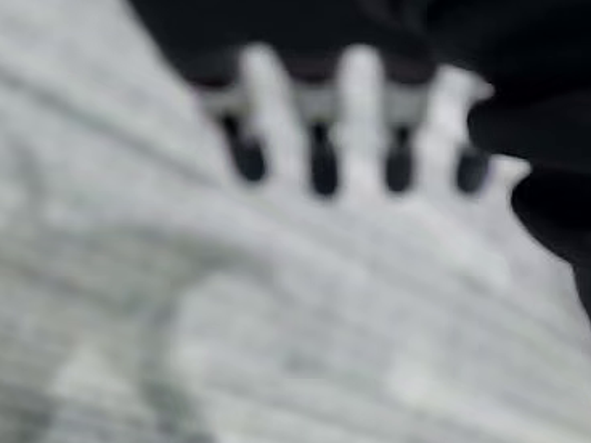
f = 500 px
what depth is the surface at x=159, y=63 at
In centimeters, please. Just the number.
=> 42.3
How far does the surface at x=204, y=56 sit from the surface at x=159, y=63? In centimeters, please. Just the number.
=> 32.7
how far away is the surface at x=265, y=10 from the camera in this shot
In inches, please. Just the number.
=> 4.1
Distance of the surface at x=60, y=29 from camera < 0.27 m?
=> no
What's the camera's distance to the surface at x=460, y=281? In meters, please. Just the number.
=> 0.511
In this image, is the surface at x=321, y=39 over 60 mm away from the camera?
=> yes
